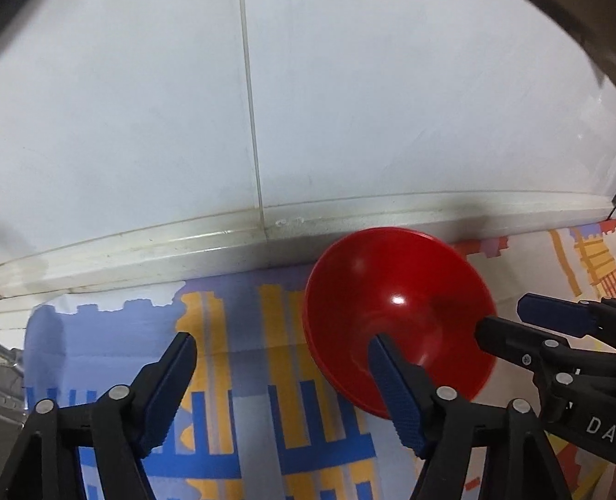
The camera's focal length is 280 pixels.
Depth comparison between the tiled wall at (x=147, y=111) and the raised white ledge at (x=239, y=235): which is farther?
raised white ledge

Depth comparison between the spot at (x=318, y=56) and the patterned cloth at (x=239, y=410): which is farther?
patterned cloth at (x=239, y=410)

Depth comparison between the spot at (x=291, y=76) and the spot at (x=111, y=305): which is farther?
spot at (x=111, y=305)

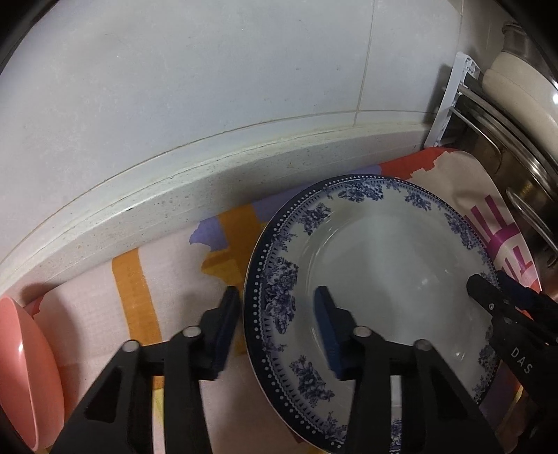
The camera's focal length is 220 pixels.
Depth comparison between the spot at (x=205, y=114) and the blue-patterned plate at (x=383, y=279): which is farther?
blue-patterned plate at (x=383, y=279)

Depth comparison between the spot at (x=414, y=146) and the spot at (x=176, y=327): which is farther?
spot at (x=414, y=146)

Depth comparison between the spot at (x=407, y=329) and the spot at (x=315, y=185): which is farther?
spot at (x=315, y=185)

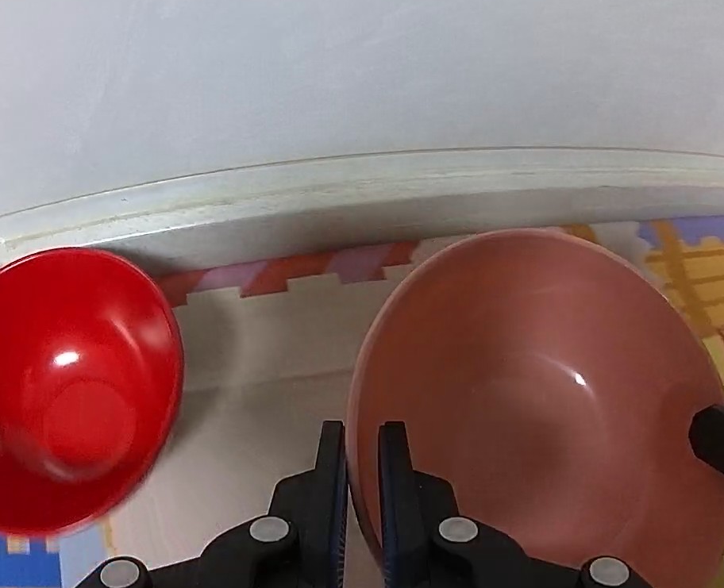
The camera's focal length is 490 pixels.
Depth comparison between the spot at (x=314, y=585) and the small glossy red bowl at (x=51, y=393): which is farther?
small glossy red bowl at (x=51, y=393)

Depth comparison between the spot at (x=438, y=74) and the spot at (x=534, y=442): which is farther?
spot at (x=438, y=74)

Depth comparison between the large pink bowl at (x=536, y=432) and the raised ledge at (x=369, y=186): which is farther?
raised ledge

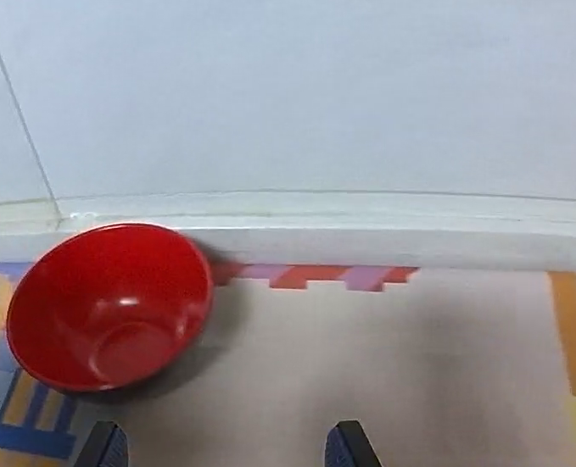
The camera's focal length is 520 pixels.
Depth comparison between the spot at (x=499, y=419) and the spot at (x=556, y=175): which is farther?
spot at (x=556, y=175)

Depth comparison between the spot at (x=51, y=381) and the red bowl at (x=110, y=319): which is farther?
red bowl at (x=110, y=319)

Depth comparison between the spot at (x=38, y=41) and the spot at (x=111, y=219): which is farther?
spot at (x=111, y=219)

